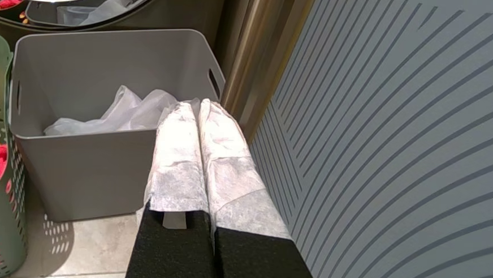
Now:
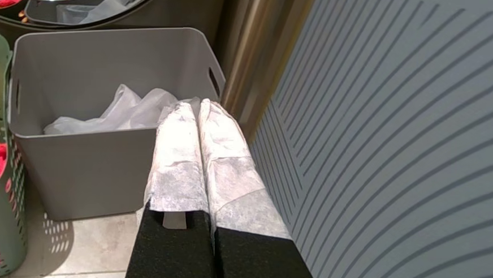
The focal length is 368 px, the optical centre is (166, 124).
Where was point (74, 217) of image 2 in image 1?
[75, 218]
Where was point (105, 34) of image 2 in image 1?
[105, 35]
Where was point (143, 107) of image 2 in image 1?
[143, 108]
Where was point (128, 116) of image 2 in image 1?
[129, 117]
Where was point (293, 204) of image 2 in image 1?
[293, 205]
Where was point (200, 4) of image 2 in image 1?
[200, 6]
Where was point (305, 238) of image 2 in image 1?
[304, 239]
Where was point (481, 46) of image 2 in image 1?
[479, 47]
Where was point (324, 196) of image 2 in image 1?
[324, 197]
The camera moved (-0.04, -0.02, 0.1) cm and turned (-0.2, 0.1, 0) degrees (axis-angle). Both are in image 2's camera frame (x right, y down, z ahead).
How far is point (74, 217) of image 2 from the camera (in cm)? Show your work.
Match in image 1: (75, 218)
Lens distortion: small
Without the rotation = (75, 218) rotated by (0.2, -0.1, 0) degrees = (74, 217)
Parallax in x = 74 - 74 = 0 px, too small to triangulate
Depth by eye ≈ 73.3 cm
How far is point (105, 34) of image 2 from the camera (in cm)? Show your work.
Match in image 1: (105, 35)
Lens distortion: small
Without the rotation = (105, 35) rotated by (0.2, -0.1, 0) degrees = (104, 34)
Parallax in x = 104 - 105 = -1 px, too small to triangulate
Depth by eye ≈ 70.7 cm
